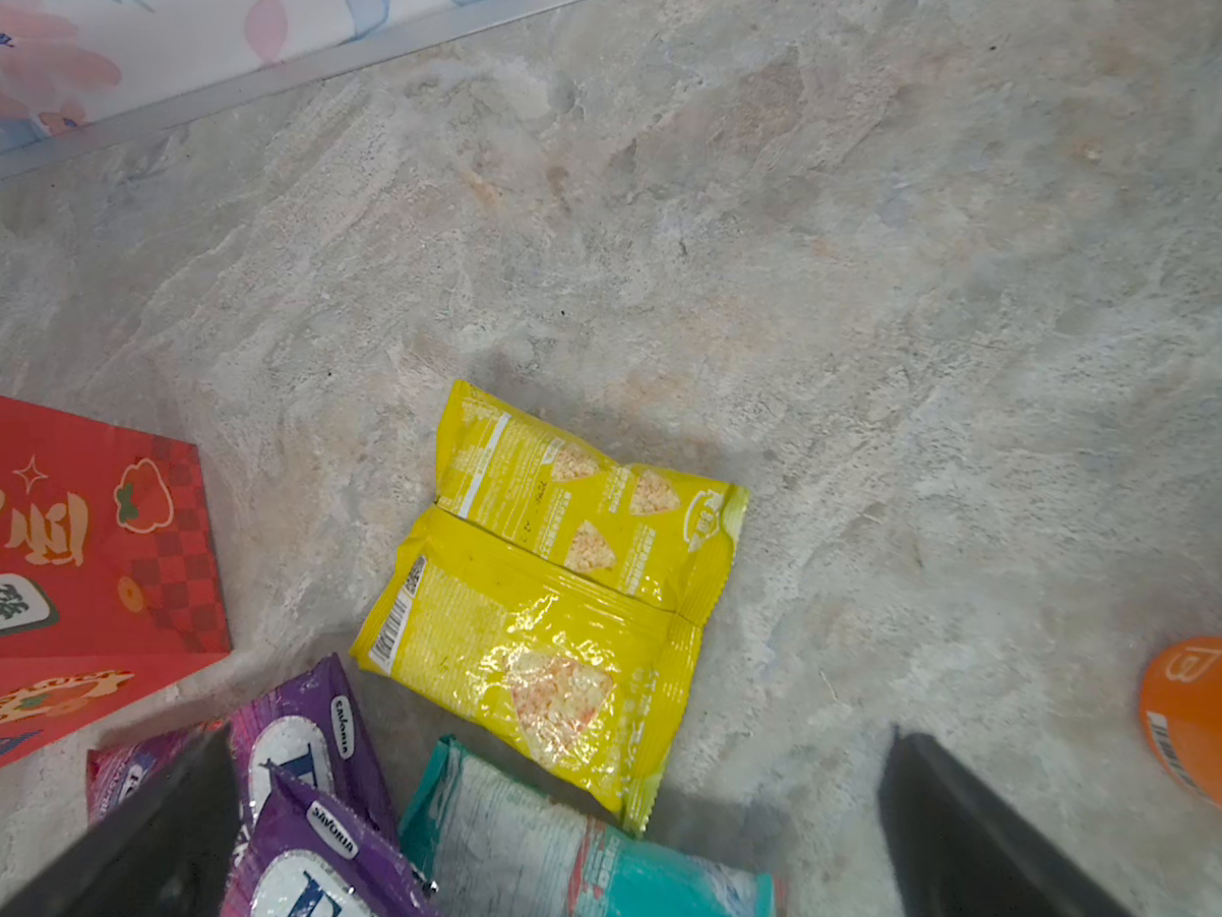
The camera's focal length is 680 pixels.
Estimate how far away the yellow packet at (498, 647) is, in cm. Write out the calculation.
Physical size ~ 13.6 cm
Opposite edges: (384, 592), (674, 733)
Apparent size = sqrt((674 - 384)**2 + (733 - 592)**2) = 322 px
Distance from the camera = focal length * physical size / apparent size = 680 * 13.6 / 322 = 28.7 cm
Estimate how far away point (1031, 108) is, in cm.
30.8
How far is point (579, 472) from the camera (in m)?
0.284
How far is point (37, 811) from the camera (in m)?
0.346
